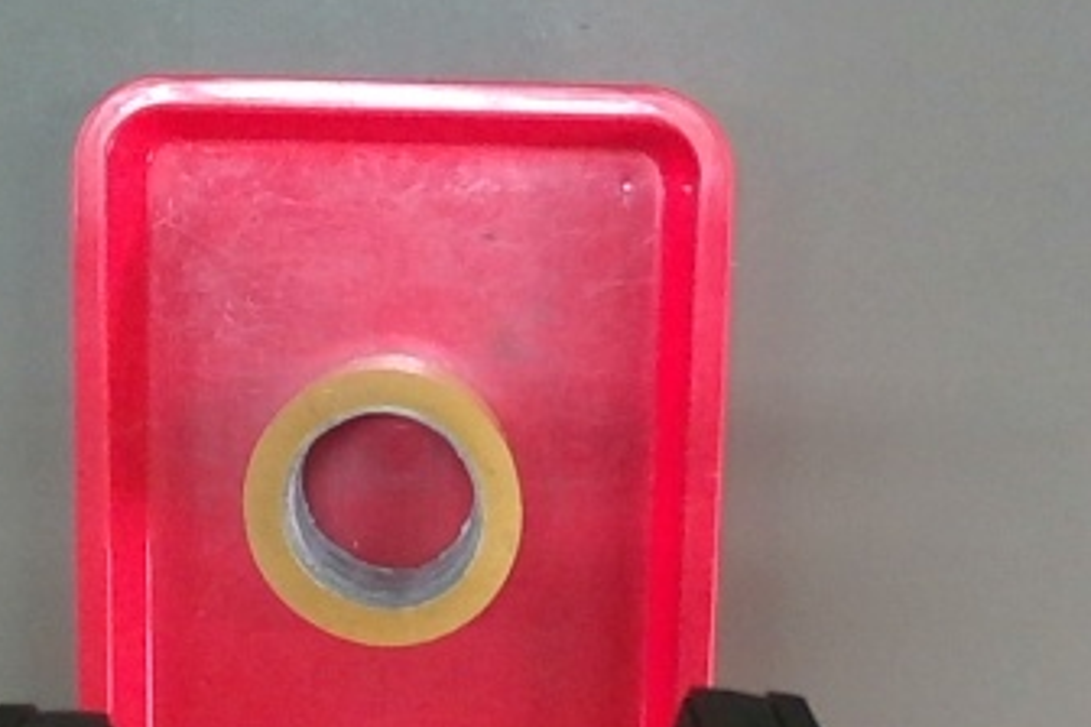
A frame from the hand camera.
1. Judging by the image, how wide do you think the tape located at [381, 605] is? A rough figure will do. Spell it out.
Four inches.
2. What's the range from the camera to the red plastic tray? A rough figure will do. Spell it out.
Twenty-one inches.
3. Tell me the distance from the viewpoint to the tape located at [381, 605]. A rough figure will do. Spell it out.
Twenty inches.
